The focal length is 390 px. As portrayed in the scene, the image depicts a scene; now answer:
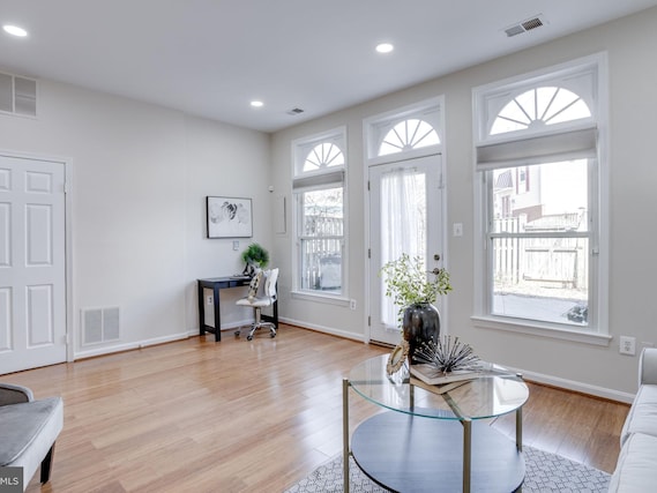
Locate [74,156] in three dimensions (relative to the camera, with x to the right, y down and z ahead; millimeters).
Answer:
(-2576, -912, 3889)

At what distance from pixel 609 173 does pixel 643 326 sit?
3.62ft

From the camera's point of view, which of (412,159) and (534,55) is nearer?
(534,55)

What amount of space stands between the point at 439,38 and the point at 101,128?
3431 mm

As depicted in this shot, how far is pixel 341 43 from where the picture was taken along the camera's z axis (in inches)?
124

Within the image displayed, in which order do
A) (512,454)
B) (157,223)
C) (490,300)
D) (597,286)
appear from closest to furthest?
(512,454) < (597,286) < (490,300) < (157,223)

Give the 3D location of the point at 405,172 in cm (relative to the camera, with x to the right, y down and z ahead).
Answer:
(81, -78, 418)

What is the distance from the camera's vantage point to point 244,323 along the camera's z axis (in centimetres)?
537

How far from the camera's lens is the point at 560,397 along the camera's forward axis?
3.02 m

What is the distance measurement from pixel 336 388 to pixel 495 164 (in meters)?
2.34

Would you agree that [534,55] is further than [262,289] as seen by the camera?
No

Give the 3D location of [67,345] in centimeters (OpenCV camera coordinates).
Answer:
(-262, 99, 384)

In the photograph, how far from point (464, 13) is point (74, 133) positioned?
3.73m

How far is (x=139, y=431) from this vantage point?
2.47 metres

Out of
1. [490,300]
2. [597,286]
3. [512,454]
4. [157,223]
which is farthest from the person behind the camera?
[157,223]

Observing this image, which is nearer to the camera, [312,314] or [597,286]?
[597,286]

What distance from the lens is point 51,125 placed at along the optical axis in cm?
375

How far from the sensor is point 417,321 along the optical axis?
6.70 feet

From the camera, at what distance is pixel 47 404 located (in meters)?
1.90

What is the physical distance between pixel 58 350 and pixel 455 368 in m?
3.80

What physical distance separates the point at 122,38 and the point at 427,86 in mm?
2760

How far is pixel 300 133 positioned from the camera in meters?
5.30

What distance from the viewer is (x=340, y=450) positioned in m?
2.26
